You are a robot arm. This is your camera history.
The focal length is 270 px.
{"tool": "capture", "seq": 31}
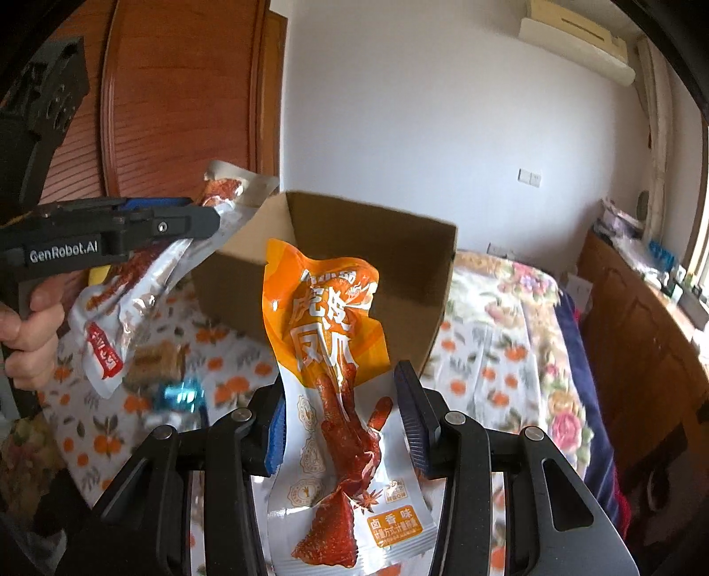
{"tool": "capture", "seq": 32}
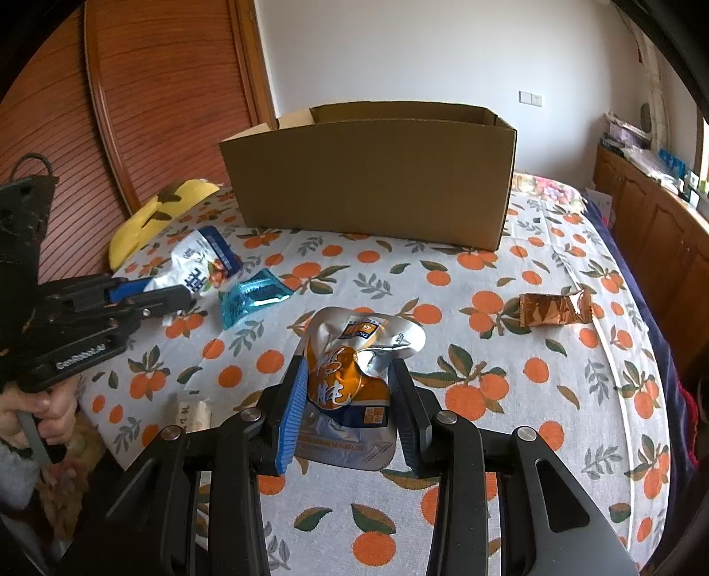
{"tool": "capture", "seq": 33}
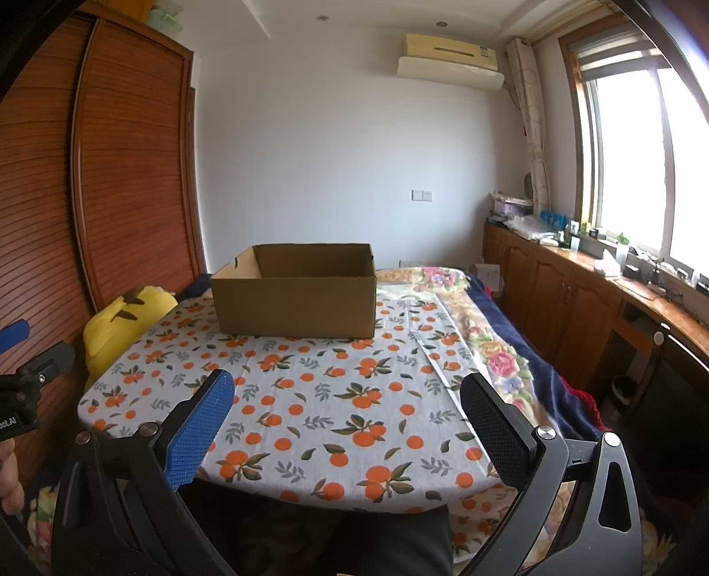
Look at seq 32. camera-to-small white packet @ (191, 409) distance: 14.1 centimetres
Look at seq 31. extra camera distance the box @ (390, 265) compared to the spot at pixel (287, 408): 35.7 centimetres
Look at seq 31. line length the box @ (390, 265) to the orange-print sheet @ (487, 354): 21.3 centimetres
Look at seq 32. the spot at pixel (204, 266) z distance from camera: 18.5 centimetres
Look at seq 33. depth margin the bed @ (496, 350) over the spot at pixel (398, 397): 46.8 centimetres
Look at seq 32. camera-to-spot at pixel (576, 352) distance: 14.6 centimetres
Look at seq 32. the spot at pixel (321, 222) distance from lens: 29.0 centimetres
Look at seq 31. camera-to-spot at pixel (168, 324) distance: 33.0 centimetres
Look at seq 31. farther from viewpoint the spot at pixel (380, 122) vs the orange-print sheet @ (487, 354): The spot at pixel (380, 122)
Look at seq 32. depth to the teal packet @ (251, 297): 20.8 centimetres
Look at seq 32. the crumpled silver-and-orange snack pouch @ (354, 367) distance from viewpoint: 11.0 centimetres
